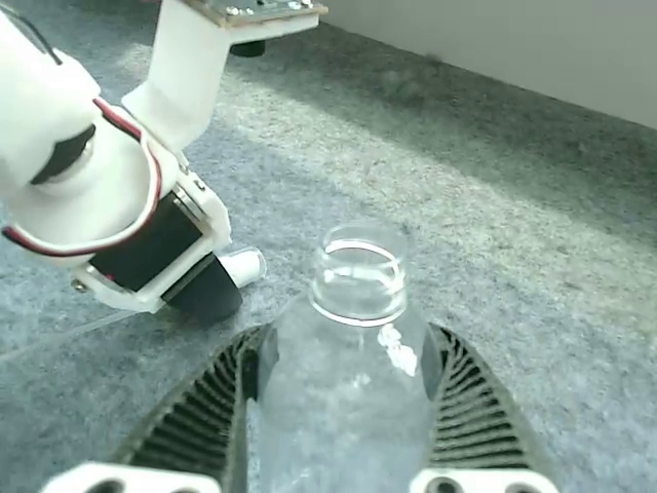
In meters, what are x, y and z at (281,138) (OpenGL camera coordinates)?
(-0.043, 0.080, -0.338)

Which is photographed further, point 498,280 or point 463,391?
point 498,280

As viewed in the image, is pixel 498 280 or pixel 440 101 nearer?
pixel 498 280

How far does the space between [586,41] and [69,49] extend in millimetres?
449

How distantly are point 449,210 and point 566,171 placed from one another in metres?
0.103

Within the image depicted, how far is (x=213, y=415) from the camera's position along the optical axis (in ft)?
0.281

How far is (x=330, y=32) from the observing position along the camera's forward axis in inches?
19.25

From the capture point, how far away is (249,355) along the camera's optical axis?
10.6cm

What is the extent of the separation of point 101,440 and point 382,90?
330 millimetres

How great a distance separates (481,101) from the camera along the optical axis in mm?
397

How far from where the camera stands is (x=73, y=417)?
0.182 metres

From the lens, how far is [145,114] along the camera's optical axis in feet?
0.481

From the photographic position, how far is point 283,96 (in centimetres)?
38.3

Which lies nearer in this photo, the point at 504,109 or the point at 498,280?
the point at 498,280

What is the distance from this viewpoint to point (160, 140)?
146 mm

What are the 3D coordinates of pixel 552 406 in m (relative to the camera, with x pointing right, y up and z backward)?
(0.090, -0.068, -0.198)

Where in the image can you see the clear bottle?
(349, 401)

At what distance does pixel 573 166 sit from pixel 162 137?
0.953 feet
